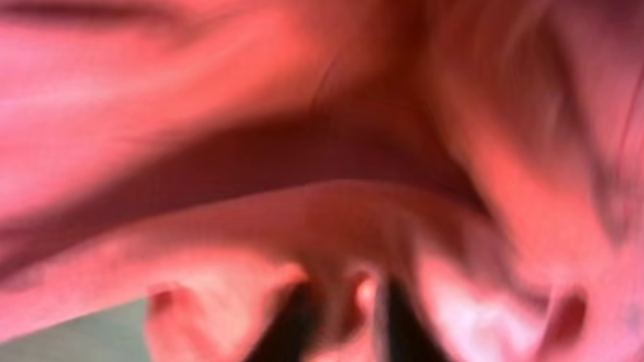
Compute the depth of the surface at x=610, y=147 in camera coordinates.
That's 5.4 in.

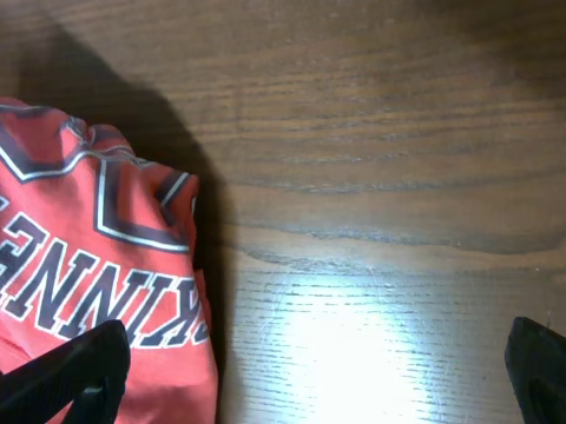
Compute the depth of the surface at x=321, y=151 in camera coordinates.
That's 8.3 in.

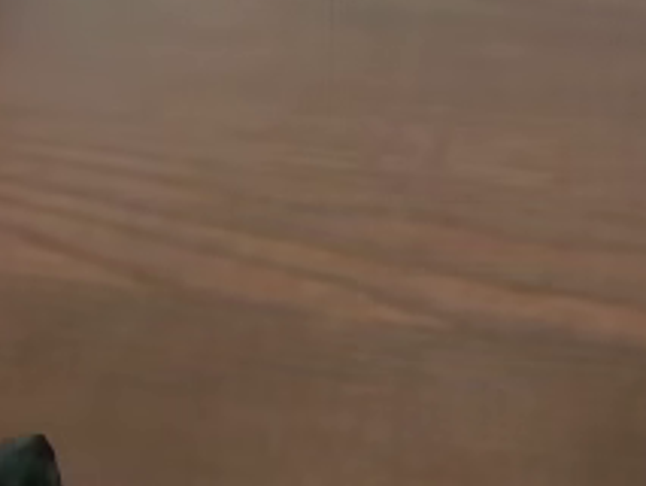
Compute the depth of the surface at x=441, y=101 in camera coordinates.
That's 16.7 in.

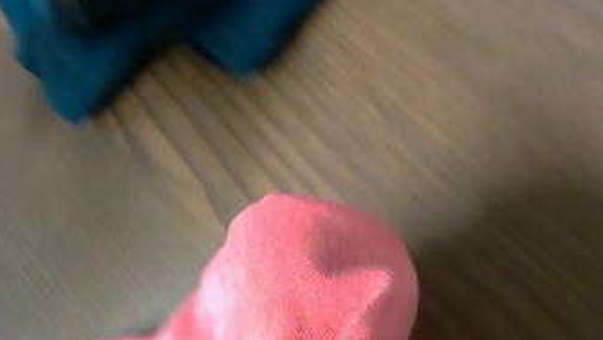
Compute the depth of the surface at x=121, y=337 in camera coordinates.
That's 12.0 in.

